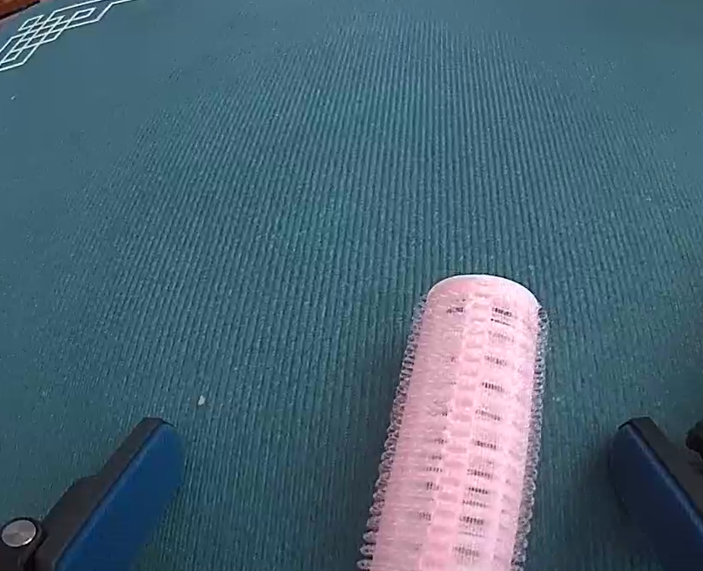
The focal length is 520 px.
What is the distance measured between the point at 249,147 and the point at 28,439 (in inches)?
4.79

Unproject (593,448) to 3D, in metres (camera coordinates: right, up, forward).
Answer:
(0.057, -0.039, 0.109)

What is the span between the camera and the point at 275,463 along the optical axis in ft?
0.379

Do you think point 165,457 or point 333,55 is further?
point 333,55

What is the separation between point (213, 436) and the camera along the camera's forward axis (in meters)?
0.120

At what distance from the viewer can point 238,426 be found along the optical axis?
0.122m

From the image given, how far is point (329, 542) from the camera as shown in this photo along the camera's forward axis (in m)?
0.104

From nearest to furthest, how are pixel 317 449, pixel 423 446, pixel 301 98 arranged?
pixel 423 446 < pixel 317 449 < pixel 301 98

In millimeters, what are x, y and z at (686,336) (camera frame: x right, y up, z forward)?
(93, -15, 122)

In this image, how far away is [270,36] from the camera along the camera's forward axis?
0.224 metres

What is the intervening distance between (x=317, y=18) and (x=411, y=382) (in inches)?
7.82

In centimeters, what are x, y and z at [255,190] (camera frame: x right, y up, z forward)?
(-3.2, 3.1, 16.5)

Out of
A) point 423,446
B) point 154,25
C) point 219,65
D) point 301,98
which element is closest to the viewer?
point 423,446

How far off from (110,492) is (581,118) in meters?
0.189

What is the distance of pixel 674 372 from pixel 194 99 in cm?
20.0

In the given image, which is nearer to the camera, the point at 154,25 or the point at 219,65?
the point at 219,65

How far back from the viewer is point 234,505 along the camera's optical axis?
111 mm

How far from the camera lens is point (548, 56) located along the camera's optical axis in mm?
199

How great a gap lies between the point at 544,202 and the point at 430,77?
3.01 inches

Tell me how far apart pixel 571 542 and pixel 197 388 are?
98 mm

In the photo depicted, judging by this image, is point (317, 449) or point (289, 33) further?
point (289, 33)

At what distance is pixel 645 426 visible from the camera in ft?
0.314

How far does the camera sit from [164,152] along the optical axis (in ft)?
0.598
